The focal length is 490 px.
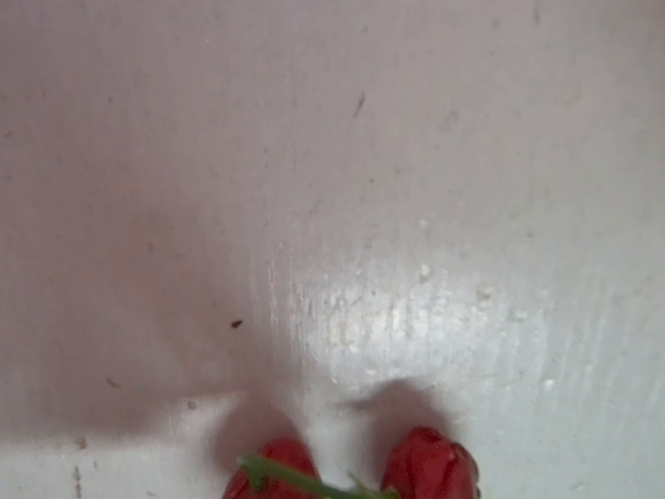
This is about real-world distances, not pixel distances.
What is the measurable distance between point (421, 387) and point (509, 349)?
0.021 meters

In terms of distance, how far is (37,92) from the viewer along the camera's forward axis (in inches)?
2.99

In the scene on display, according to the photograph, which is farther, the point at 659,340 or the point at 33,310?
the point at 659,340

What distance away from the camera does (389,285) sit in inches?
4.13

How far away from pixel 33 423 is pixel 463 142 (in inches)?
4.06

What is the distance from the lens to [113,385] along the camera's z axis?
98 millimetres

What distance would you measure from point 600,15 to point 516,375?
0.070 m

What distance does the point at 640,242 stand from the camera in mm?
115

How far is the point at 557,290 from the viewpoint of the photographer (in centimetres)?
11.4

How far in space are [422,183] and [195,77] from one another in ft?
0.150

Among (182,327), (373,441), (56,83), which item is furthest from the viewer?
(373,441)

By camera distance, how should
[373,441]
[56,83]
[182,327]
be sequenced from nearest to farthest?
[56,83]
[182,327]
[373,441]

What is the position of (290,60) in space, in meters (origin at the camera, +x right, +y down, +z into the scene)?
(-0.008, -0.030, 0.084)

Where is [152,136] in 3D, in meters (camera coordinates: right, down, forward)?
(-0.032, -0.019, 0.083)

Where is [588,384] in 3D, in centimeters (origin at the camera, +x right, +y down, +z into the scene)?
(5.8, 3.0, 12.6)

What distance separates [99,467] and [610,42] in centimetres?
12.9

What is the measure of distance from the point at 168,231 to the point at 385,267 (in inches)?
1.73

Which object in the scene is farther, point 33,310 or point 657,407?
point 657,407

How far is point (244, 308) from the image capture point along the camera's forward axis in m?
0.099

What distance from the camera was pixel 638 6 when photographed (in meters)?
0.096

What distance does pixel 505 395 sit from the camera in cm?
12.2

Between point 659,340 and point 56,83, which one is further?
point 659,340

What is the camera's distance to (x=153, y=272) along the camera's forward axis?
0.092m
